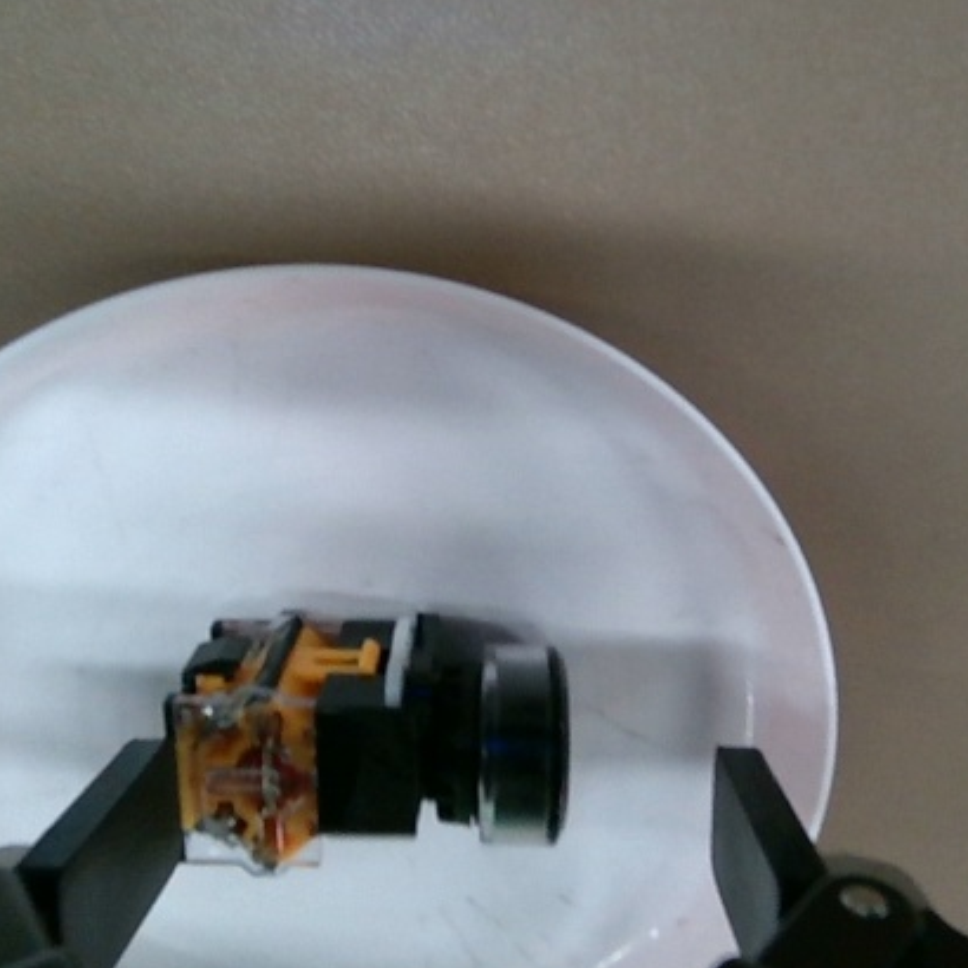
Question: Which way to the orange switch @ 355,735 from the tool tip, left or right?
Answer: Left

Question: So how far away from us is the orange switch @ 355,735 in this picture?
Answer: 0.150 m

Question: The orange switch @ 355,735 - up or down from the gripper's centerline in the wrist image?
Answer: Up

